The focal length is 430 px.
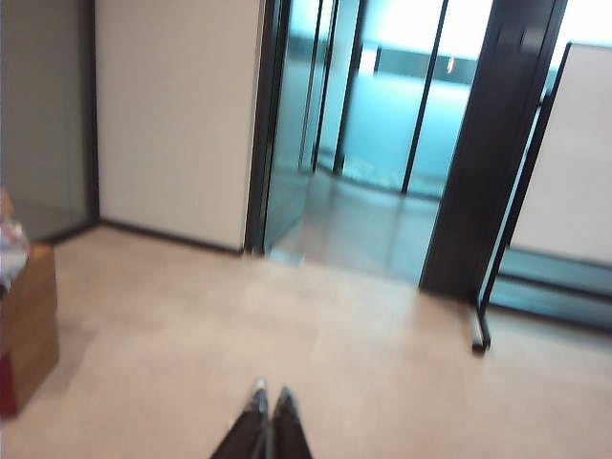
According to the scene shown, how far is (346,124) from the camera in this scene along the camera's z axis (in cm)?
447.5

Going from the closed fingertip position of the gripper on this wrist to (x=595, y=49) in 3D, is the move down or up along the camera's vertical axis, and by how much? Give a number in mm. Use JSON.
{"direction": "up", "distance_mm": 731}

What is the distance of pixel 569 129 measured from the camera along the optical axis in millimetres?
1767

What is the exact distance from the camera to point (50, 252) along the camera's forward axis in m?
1.345

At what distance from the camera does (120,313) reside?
1.852 m

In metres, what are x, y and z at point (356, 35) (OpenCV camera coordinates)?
(0.395, -1.827, 4.087)

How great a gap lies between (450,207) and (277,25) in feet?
4.153

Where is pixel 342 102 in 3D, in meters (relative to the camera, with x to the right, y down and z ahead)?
(0.297, -1.325, 4.499)

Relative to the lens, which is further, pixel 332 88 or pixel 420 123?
pixel 332 88

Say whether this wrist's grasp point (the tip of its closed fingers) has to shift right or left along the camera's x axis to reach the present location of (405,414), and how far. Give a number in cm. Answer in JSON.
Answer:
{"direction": "right", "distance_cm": 32.7}

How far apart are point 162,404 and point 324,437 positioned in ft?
1.747

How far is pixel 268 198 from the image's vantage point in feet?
8.114

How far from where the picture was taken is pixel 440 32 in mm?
3716

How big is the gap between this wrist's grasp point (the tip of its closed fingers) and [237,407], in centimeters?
146.6

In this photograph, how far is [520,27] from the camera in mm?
1903

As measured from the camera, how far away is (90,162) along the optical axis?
8.315ft

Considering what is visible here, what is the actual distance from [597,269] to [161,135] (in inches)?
90.64

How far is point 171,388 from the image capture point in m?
1.479

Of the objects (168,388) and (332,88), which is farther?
(332,88)

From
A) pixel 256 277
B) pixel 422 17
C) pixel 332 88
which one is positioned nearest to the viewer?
pixel 256 277

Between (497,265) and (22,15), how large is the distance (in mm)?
2417

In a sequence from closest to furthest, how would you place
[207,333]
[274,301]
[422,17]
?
[207,333] < [274,301] < [422,17]

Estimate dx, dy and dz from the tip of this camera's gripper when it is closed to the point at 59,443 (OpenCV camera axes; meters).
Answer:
(-0.703, 0.558, 1.122)

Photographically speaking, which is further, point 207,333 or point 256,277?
point 256,277

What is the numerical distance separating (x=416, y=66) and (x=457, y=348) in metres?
2.834

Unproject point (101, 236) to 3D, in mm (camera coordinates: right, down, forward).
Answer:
(-1241, 35, 2551)

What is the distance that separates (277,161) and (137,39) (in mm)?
955
